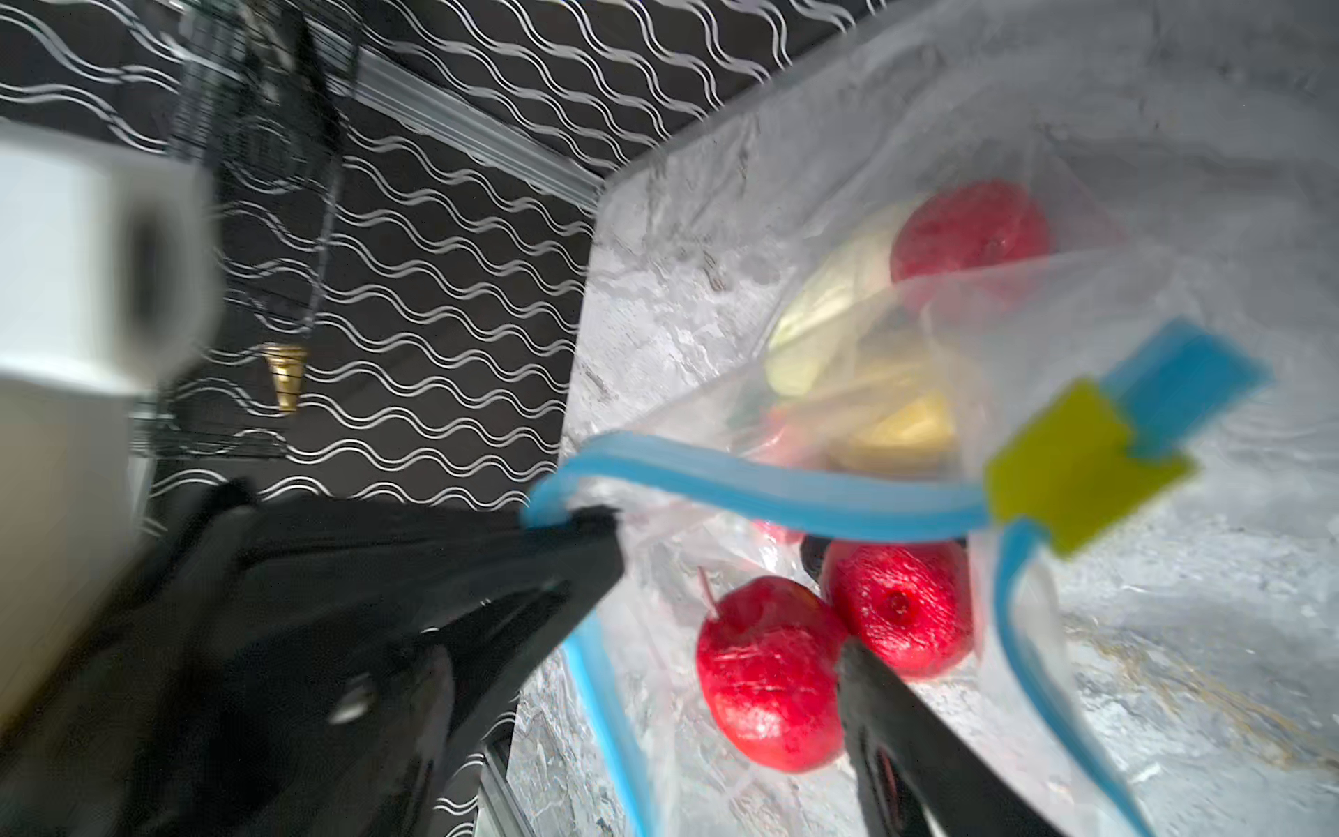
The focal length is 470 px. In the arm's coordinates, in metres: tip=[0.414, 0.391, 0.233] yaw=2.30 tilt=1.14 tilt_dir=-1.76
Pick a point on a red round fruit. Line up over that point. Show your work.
Red round fruit: at (978, 224)
Where the gripper would land: (910, 630)
Offset right in the picture ≈ 0.041 m
Offset up in the picture ≈ 0.152 m
Picture right, in the arm's axes = (cos(yaw), sin(yaw)) = (cos(2.30), sin(2.30)) = (-0.666, 0.746)
Picture up, in the arm's axes = (-sin(yaw), cos(yaw)) = (-0.746, -0.666)
Move = offset right × picture right + offset up × picture up = 0.041 × (-0.666, 0.746) + 0.152 × (-0.746, -0.666) = (-0.141, -0.071) m
Target = tip + move = (0.414, 0.391) + (-0.141, -0.071) = (0.273, 0.320) m
Distance to move = √((-0.141)² + (-0.071)²) = 0.158 m
Already lined up (within 0.02 m)? 0.158 ≥ 0.02, so no
